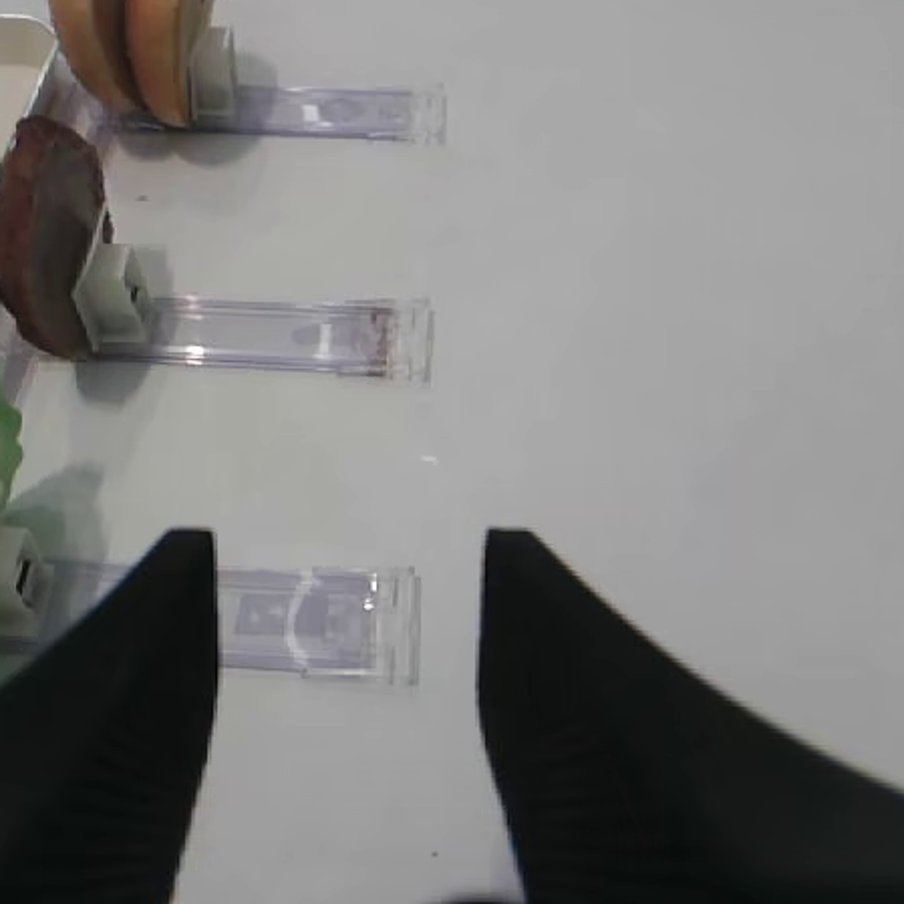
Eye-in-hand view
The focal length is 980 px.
**Question:** How much space is there between your fingertips and the bun halves at (129, 25) in cm? Answer in JSON.
**Answer:** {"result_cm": 37.3}

